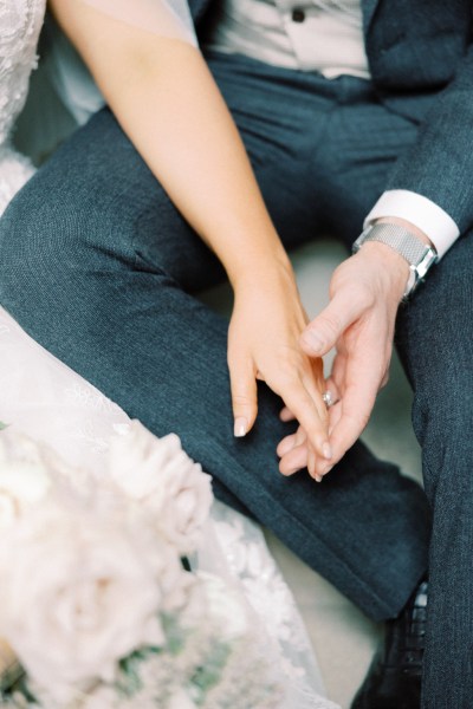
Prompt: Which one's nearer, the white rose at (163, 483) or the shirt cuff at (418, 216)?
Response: the white rose

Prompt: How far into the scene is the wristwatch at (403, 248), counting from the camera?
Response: 99.4 centimetres

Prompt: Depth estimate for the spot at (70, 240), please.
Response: 97.9 centimetres

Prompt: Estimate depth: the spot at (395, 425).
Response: 123.0 centimetres

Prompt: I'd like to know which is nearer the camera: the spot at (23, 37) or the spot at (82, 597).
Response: the spot at (82, 597)

